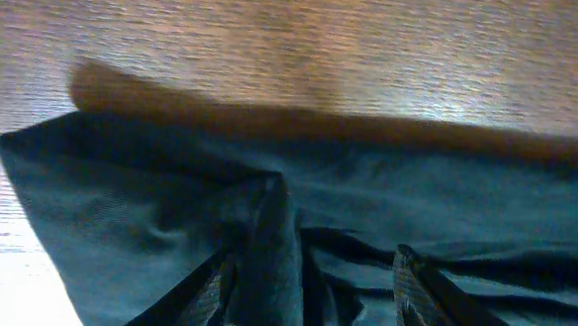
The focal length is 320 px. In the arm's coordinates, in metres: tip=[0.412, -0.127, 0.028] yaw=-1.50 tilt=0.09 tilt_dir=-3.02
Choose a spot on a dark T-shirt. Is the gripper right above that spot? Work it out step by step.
Dark T-shirt: at (297, 216)
Where the gripper would land: (315, 200)
Error right in the image ≈ -0.007 m
Error up in the image ≈ -0.006 m
Image right, in the arm's axes = (cos(yaw), sin(yaw)) = (cos(-1.50), sin(-1.50)) = (0.071, -0.997)
Image up, in the arm's axes = (-sin(yaw), cos(yaw)) = (0.997, 0.071)
Move = error right × image right + error up × image up = -0.007 × (0.071, -0.997) + (-0.006) × (0.997, 0.071) = (-0.006, 0.007) m
New position = tip + move = (0.412, -0.127) + (-0.006, 0.007) = (0.406, -0.120) m
Distance to move = √((-0.006)² + 0.007²) = 0.009 m
Lined up (within 0.02 m)? 0.009 < 0.02, so yes
